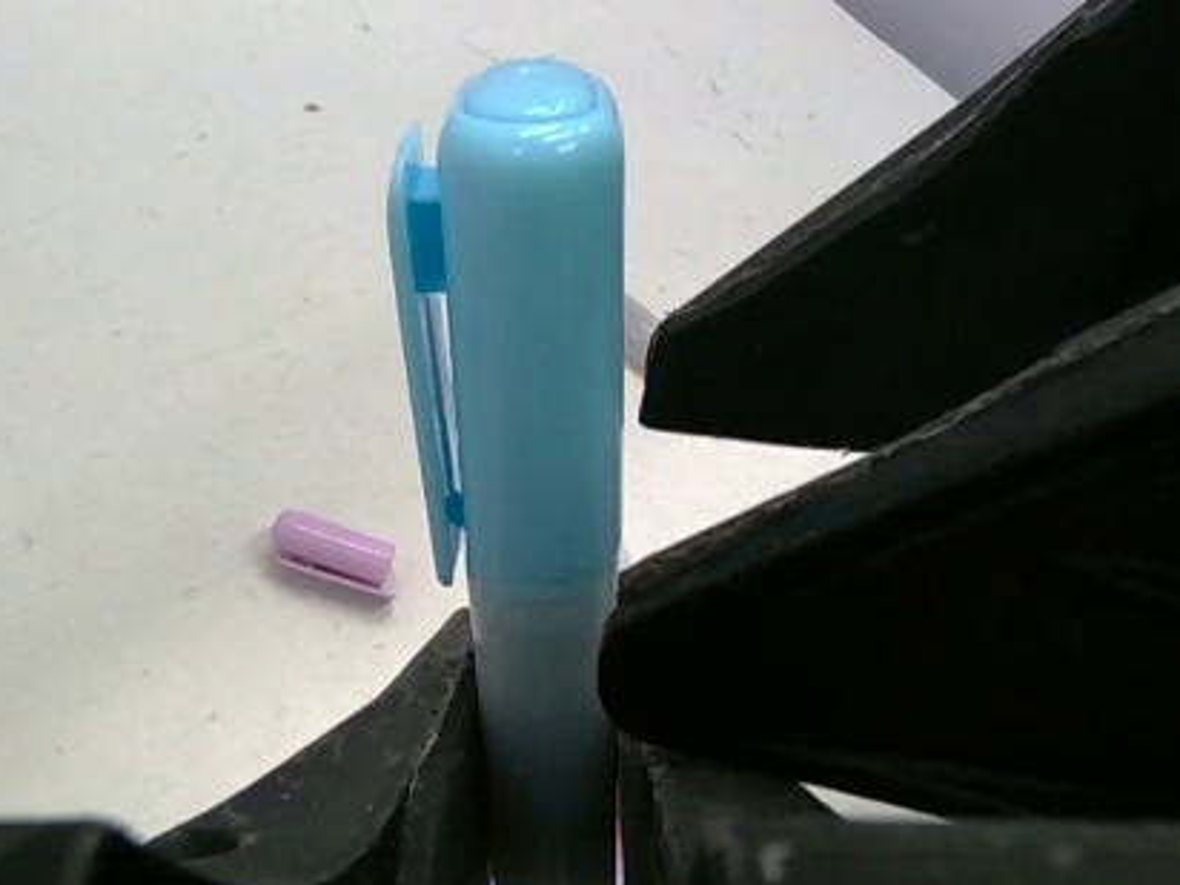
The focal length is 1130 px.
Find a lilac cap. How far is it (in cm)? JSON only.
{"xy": [322, 548], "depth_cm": 36.7}
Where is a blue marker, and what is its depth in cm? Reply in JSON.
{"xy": [505, 239], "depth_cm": 8.2}
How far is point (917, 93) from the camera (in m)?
0.702
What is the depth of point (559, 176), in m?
0.080
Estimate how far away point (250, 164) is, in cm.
47.7
